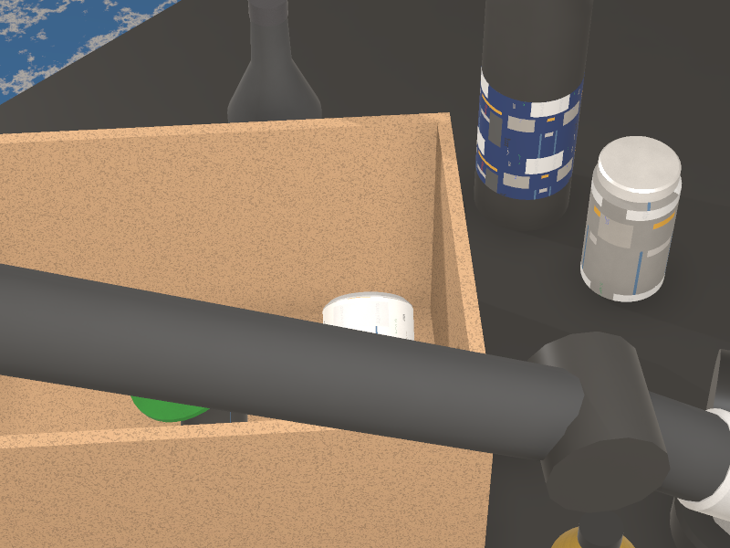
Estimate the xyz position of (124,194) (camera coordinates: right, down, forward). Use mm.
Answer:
(-190, -63, 1308)

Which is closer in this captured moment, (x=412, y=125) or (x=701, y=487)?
(x=701, y=487)

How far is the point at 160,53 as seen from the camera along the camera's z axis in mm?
1669

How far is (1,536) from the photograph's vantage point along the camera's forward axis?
3.735ft

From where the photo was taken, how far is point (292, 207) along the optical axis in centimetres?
133.1

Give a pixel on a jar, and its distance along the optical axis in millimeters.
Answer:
[630,218], 1358 millimeters

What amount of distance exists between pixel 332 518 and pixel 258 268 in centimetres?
29.8

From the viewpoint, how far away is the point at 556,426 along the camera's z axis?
779 millimetres

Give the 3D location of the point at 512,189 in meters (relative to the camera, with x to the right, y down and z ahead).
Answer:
(0.131, -0.075, 1.463)

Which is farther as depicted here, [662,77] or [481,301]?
[662,77]

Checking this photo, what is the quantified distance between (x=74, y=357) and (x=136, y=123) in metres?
0.93

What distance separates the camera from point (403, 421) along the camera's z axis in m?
0.75

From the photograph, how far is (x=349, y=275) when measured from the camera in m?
1.40

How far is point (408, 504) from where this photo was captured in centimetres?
114.3

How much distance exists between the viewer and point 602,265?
141.1 cm

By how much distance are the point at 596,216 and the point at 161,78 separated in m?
0.50

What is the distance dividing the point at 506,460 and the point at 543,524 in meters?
0.07

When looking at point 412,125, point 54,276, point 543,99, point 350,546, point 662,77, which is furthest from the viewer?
point 662,77
